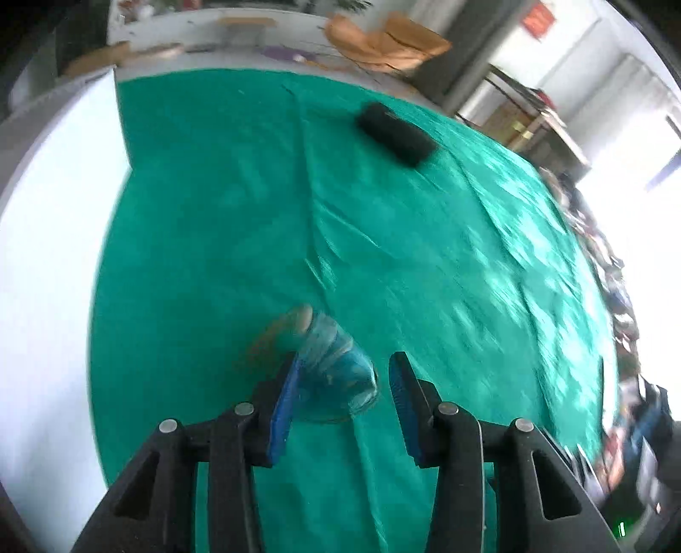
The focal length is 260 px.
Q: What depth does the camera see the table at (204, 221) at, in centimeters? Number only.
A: 16.9
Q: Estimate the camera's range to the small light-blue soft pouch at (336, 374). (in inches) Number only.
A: 4.6
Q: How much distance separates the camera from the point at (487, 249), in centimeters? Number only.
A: 27.3
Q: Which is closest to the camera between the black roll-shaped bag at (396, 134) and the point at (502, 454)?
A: point at (502, 454)
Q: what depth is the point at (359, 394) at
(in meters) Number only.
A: 0.117
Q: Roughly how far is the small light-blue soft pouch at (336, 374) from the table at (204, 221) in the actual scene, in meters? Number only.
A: 0.145
